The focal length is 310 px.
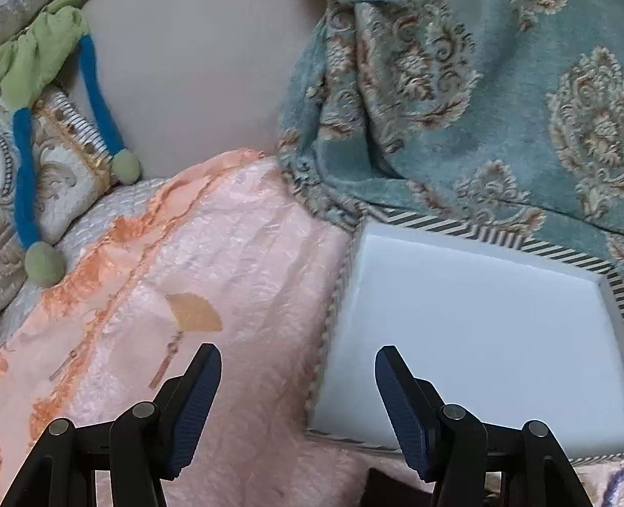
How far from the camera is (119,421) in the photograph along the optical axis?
0.06 meters

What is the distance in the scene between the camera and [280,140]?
1.214 ft

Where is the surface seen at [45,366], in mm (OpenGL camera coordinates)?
(-283, -113, -218)

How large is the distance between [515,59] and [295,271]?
391 mm

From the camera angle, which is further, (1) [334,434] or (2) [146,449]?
(1) [334,434]

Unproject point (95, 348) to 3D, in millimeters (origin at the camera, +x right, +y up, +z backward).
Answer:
(-206, -87, -230)

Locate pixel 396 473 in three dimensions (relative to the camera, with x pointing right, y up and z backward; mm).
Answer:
(57, -140, -156)

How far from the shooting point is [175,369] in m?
0.23

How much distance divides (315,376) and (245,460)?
7.0 centimetres

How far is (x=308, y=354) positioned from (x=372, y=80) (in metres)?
0.30

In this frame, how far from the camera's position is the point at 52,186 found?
0.39m

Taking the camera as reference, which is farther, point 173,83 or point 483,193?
point 173,83

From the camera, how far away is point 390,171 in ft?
1.29

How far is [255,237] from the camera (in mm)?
338

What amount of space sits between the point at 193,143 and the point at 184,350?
410 millimetres

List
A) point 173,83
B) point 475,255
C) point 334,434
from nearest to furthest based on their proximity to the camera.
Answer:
point 334,434
point 475,255
point 173,83

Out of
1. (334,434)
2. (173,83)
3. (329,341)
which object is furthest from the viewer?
(173,83)

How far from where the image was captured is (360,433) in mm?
178

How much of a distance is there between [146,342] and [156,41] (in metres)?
0.50

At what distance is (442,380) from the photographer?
0.668 feet

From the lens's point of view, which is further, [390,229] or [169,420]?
[390,229]

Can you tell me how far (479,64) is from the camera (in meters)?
0.28

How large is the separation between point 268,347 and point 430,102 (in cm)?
34.5
